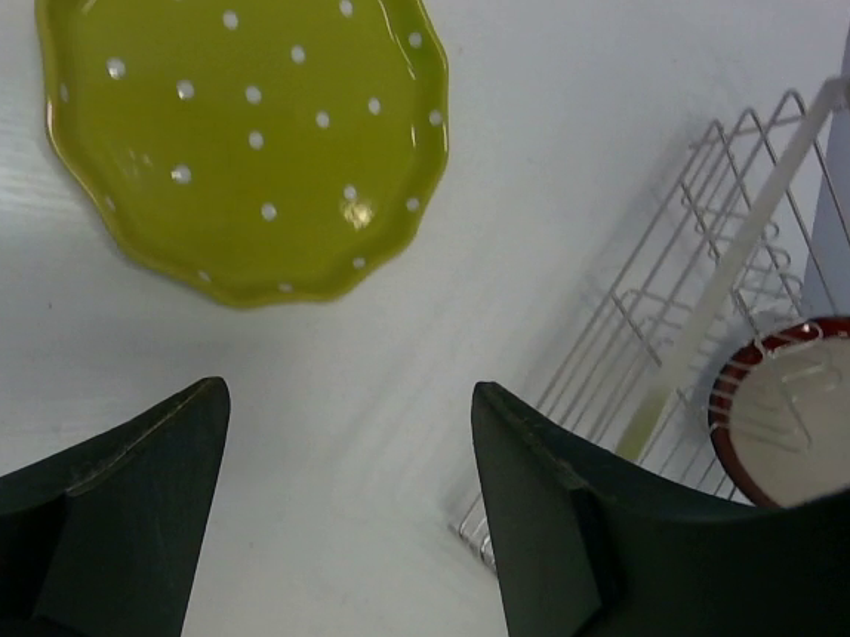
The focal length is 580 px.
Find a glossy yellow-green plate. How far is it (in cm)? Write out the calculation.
Location: (246, 126)
Edges: (48, 134), (447, 134)
Span in the image = 447 − 48 = 399 px
Real span ≈ 19.1 cm
Depth = focal length × real span / span in the image = 580 × 19.1 / 399 = 27.8 cm
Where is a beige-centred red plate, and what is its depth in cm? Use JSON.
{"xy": [785, 422], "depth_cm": 47.6}
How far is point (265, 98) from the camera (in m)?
0.27
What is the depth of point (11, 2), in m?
0.22
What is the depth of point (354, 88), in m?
0.30
